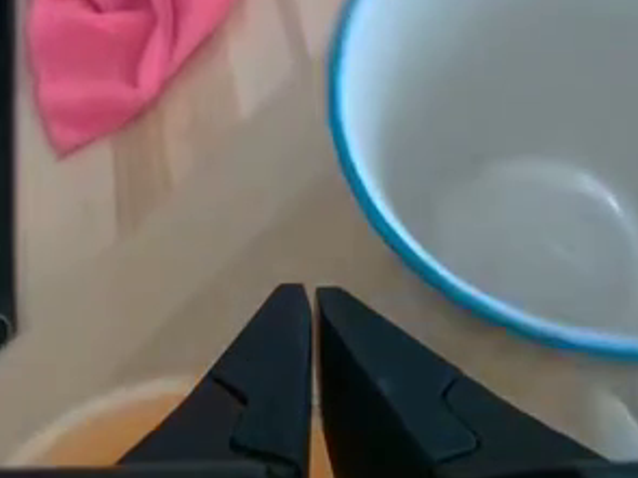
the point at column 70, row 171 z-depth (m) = 0.40
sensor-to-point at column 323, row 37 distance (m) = 0.41
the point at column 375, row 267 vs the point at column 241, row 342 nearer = point at column 241, row 342
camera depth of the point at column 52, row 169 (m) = 0.41
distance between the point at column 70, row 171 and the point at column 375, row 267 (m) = 0.26
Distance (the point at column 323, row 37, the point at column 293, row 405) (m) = 0.37
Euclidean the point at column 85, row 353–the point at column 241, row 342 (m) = 0.14
